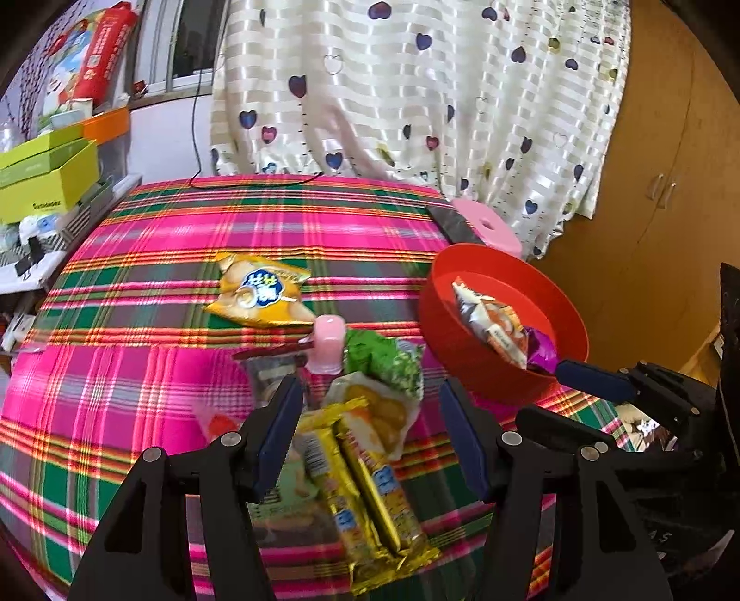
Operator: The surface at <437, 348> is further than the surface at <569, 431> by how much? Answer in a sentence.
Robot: Seen from the camera, the surface at <437, 348> lies further off than the surface at <569, 431> by about 6.9 inches.
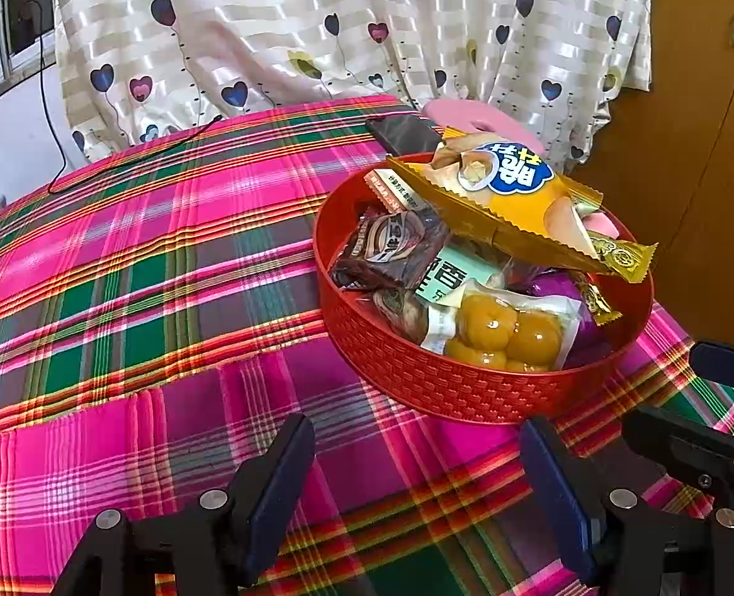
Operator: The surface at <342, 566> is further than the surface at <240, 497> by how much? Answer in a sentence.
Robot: Seen from the camera, the surface at <342, 566> lies further off than the surface at <240, 497> by about 2.7 inches.
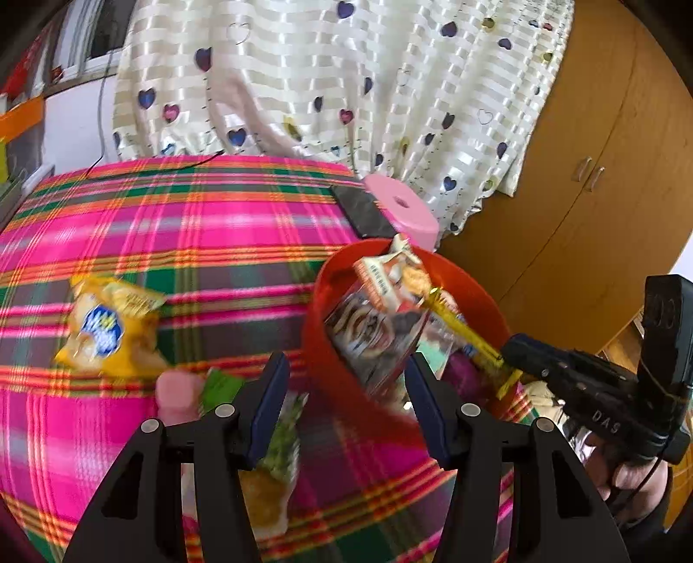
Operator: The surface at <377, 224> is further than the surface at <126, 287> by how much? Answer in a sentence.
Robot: Seen from the camera, the surface at <377, 224> lies further off than the surface at <126, 287> by about 9.6 inches.
